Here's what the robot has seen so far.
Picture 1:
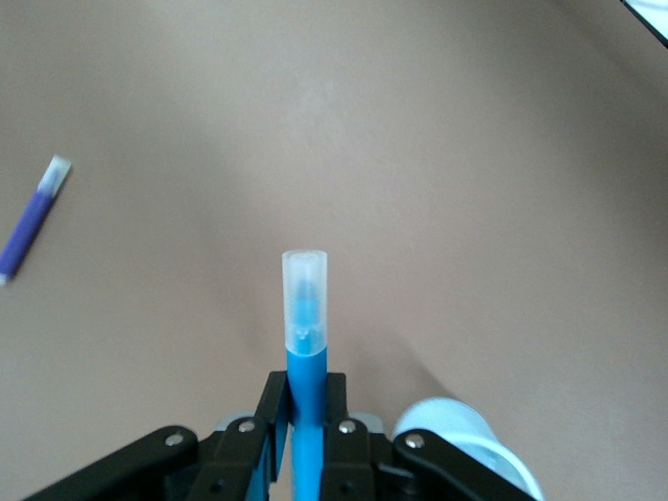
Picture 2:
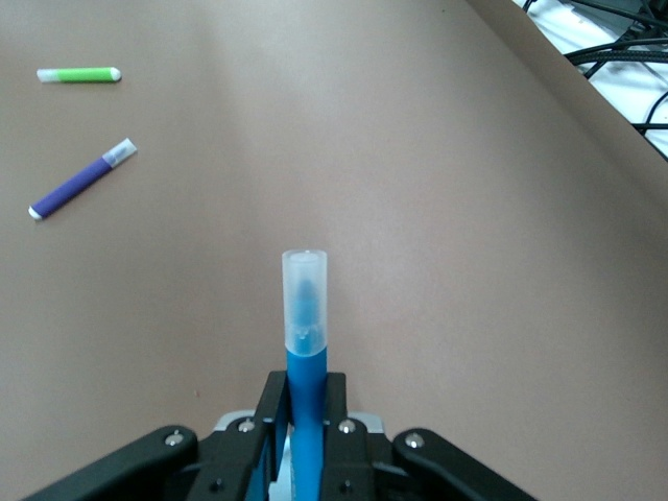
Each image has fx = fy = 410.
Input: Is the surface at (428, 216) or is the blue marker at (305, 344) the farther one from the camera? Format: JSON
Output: {"estimate": "surface at (428, 216)"}
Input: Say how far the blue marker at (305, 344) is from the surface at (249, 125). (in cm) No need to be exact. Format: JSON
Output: {"estimate_cm": 37}
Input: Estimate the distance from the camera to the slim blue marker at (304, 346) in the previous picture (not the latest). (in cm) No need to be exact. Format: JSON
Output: {"estimate_cm": 14}
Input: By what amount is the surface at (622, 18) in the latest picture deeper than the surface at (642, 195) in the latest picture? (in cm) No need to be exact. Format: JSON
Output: {"estimate_cm": 9}
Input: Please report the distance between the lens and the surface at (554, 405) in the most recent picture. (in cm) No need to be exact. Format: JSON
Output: {"estimate_cm": 27}
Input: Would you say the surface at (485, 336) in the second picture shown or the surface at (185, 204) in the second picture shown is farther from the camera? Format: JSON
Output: {"estimate": "surface at (185, 204) in the second picture shown"}
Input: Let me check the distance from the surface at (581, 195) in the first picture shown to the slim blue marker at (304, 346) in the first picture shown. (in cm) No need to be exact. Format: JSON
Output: {"estimate_cm": 29}
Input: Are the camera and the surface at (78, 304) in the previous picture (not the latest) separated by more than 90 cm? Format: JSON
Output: {"estimate": false}
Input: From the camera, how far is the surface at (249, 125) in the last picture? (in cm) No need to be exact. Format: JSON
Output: {"estimate_cm": 45}
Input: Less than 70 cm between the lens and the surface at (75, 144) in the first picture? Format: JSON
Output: {"estimate": true}
